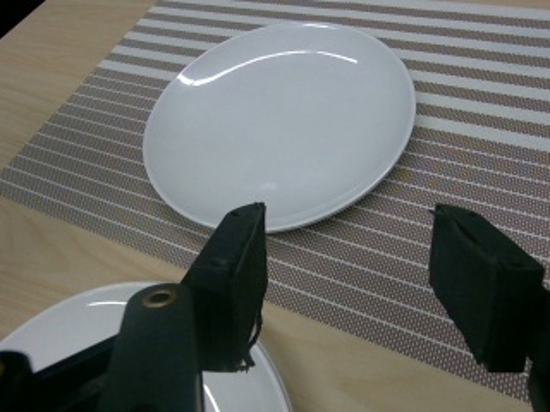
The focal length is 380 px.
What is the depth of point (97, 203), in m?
0.28
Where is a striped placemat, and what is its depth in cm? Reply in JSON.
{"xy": [519, 153], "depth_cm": 24.1}
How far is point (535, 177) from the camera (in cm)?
23.1
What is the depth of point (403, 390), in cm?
18.5
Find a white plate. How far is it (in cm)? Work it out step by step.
Pixel: (281, 124)
Edges: (147, 171), (411, 83)
Apparent span = √((411 − 147)² + (171 − 83)²) = 278 px
Real span ≈ 19.7 cm
Depth = focal length × real span / apparent span = 380 × 19.7 / 278 = 26.9 cm
